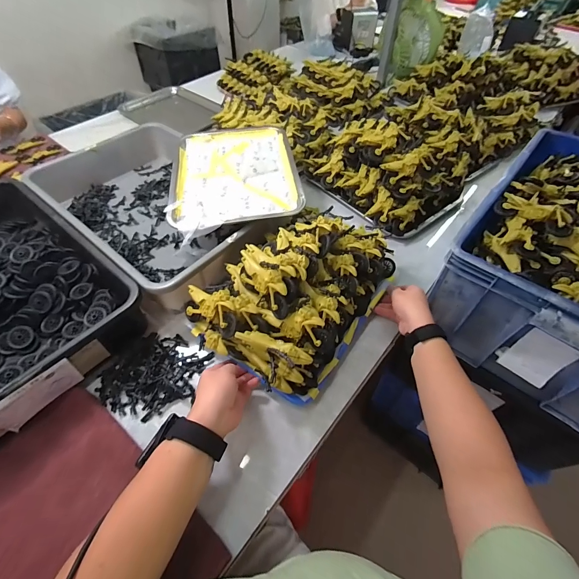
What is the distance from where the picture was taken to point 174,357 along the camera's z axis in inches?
21.00

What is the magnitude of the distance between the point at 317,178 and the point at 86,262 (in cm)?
55.5

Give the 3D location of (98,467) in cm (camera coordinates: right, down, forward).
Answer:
(-25.8, 24.0, 43.0)

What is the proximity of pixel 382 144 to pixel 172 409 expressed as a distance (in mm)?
678

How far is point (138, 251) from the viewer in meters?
0.679

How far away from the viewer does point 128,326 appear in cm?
56.0

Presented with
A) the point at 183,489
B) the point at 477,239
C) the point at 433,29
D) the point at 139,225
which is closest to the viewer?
the point at 183,489

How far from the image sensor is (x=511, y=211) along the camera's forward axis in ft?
1.804

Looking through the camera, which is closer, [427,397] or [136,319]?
[427,397]

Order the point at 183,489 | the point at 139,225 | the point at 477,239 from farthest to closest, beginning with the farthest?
the point at 139,225
the point at 477,239
the point at 183,489

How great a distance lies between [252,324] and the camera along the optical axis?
47.9cm

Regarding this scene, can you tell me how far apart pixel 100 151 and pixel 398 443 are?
51.46 inches

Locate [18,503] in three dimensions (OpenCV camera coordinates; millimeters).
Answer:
(-345, 272, 406)

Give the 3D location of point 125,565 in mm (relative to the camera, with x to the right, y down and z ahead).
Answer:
(-151, 253, 292)

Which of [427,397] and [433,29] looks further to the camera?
[433,29]

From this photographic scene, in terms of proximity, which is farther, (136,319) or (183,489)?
(136,319)

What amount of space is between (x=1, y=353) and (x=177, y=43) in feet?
7.104

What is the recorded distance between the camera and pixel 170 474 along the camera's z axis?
1.092 feet

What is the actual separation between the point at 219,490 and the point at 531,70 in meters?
1.546

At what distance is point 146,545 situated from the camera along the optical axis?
0.306 m

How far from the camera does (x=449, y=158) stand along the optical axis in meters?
0.830

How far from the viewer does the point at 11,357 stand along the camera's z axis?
0.533m

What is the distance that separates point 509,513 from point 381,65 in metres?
1.396
